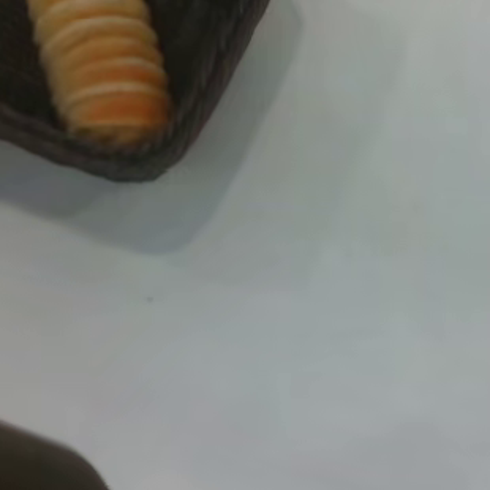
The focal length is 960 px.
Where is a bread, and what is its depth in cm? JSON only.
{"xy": [95, 38], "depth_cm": 50.5}
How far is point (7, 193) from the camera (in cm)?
53.6
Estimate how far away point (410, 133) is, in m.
0.562
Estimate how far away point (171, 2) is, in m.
0.587
